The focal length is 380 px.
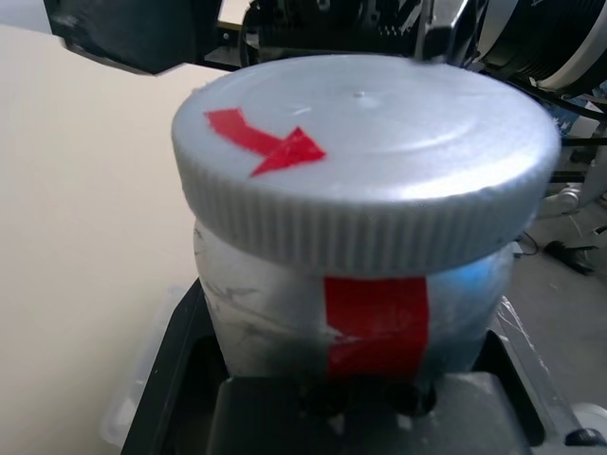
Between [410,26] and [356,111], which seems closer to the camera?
[356,111]

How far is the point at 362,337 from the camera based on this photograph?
0.204 ft

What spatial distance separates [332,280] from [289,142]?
2.3 cm

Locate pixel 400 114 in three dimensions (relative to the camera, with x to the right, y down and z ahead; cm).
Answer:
(1.7, -2.1, 6.8)

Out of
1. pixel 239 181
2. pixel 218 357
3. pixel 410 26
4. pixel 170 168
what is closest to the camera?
pixel 239 181

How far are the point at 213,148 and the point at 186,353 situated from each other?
0.152 feet

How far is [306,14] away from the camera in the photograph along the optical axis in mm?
148

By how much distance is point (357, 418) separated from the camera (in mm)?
57

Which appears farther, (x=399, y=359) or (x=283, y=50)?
(x=283, y=50)

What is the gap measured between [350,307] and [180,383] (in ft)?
0.133

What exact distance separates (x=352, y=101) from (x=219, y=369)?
6.7 centimetres

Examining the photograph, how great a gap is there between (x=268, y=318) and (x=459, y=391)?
3.4cm

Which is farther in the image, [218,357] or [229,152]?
[218,357]

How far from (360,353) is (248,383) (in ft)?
0.066

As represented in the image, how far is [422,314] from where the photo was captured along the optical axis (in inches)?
2.46

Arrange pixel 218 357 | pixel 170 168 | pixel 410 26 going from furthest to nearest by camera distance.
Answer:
pixel 170 168 → pixel 410 26 → pixel 218 357

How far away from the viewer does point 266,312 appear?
2.58 inches

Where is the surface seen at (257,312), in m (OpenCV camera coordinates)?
(-0.009, 0.015, 0.066)

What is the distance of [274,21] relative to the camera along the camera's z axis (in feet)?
0.501

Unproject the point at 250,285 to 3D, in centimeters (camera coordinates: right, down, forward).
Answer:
(-1.0, 1.0, 6.5)

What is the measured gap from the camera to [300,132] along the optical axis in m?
0.064

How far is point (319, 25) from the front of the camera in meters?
0.150

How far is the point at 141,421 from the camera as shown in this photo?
2.72 inches
